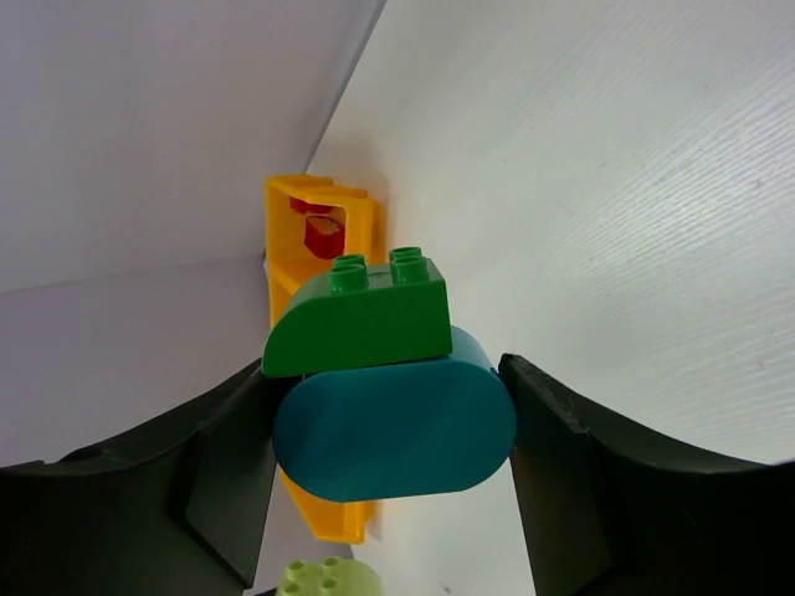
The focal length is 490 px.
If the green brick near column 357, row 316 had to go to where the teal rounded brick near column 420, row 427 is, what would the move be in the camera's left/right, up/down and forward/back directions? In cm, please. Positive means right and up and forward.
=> 1.6, -2.9, 0.6
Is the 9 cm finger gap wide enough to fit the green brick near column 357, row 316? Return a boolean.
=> true
